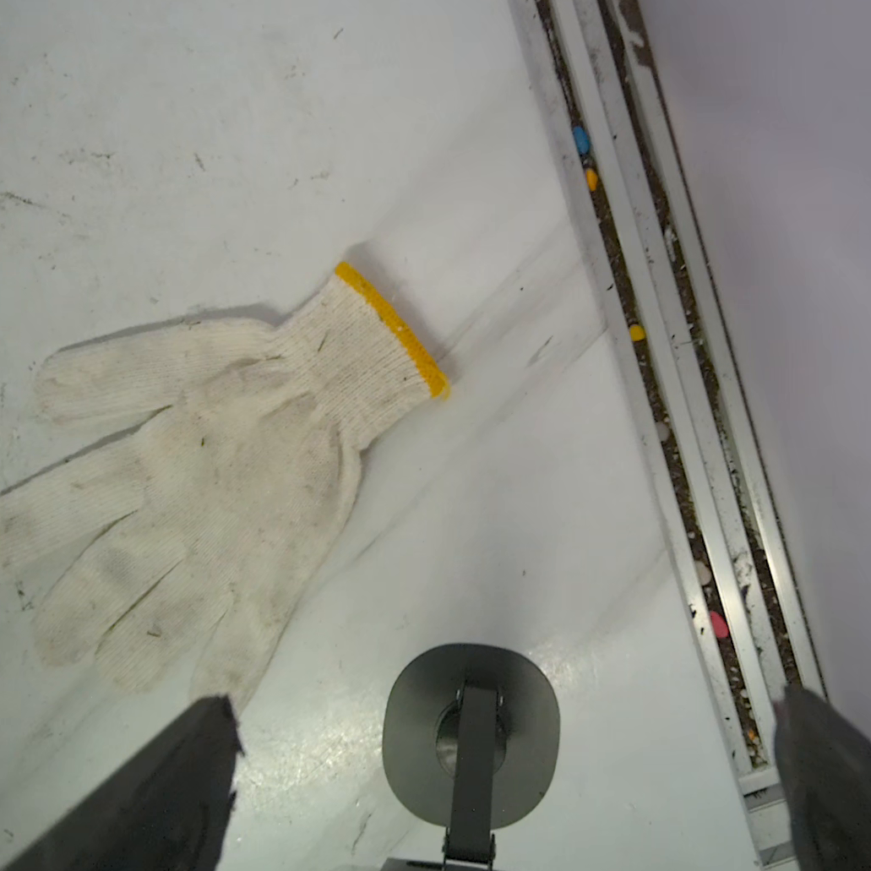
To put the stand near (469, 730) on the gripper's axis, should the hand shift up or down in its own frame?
Shift down.
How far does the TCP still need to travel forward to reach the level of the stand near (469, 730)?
9.3 centimeters in the pointing direction.
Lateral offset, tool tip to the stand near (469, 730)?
Best guess: 1.3 centimeters left.
